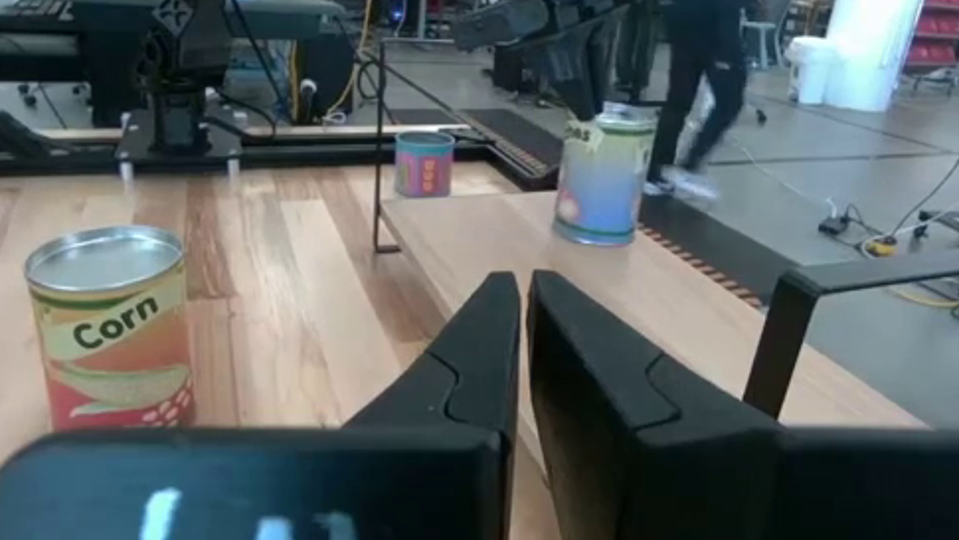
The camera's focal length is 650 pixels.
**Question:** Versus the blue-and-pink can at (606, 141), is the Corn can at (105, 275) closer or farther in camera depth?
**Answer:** closer

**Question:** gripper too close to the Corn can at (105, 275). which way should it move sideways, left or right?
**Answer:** right

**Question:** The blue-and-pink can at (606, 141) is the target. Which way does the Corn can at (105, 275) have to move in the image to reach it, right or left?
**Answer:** right

